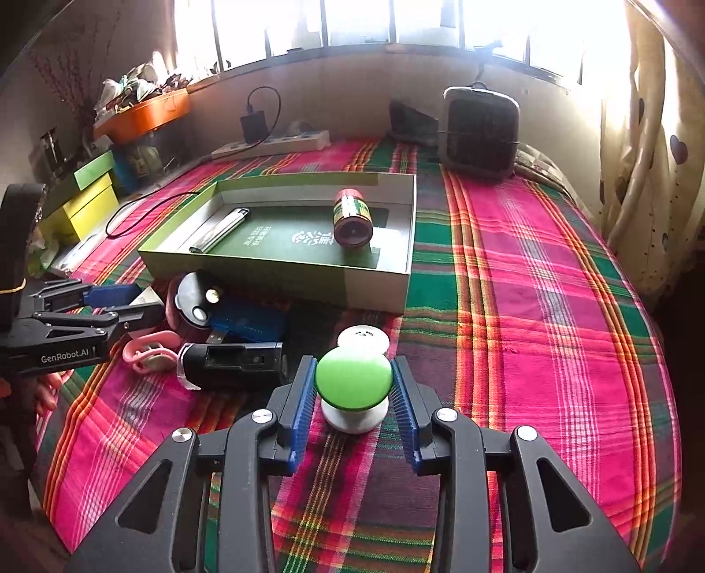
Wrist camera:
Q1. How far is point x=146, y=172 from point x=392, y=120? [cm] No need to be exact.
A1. It's about 60 centimetres.

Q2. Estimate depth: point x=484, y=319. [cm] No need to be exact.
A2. About 17 centimetres.

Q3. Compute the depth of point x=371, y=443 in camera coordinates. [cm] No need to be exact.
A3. The camera is 12 centimetres from point x=371, y=443.

